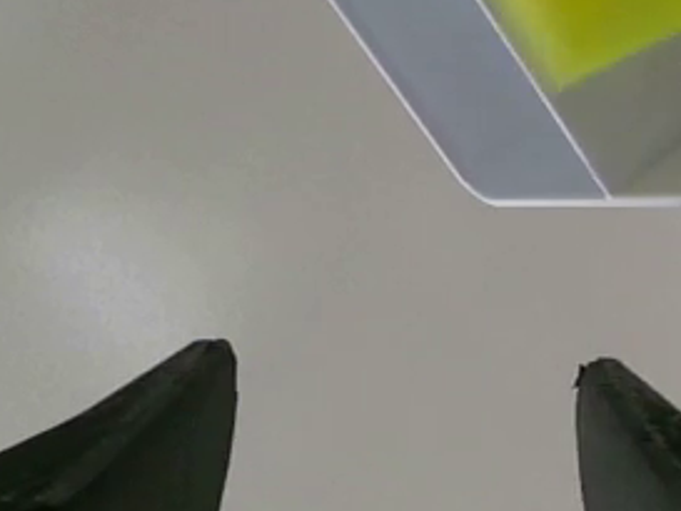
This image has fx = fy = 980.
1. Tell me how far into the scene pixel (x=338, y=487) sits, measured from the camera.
0.416 m
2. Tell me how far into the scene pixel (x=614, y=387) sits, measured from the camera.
0.120 m
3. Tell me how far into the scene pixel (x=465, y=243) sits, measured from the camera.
0.385 m
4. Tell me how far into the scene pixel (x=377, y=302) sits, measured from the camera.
0.392 m
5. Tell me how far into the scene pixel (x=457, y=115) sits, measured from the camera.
0.202 m
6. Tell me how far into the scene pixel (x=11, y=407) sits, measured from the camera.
0.406 m
